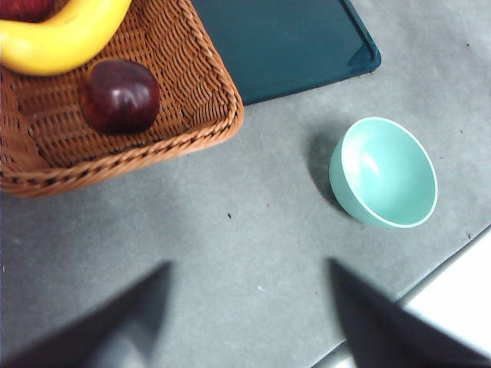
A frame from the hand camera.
1. How far ahead of the fingertips, along the gripper's axis, is the brown woven wicker basket located at [185, 142]? (in mm)
161
2. Along the direction of approach, how far does the glossy dark maroon round plum located at [120, 96] lie ahead of the tips? (in mm)
165
3. Determine whether the brown woven wicker basket located at [185, 142] is positioned to the right of the gripper in the frame. (Y/N)
N
4. In the left-right direction, how far is the glossy dark maroon round plum located at [120, 96] from the fingers? (in mm) Count left as positive.
+100
